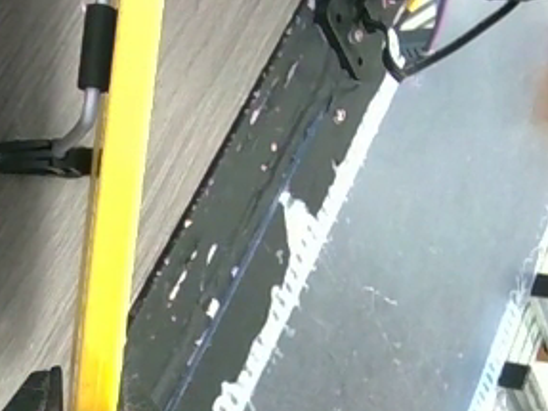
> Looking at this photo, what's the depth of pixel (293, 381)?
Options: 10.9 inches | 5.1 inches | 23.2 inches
23.2 inches
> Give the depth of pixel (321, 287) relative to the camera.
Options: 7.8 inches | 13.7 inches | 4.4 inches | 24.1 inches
24.1 inches
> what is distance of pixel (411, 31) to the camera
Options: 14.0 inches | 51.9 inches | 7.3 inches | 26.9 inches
26.9 inches
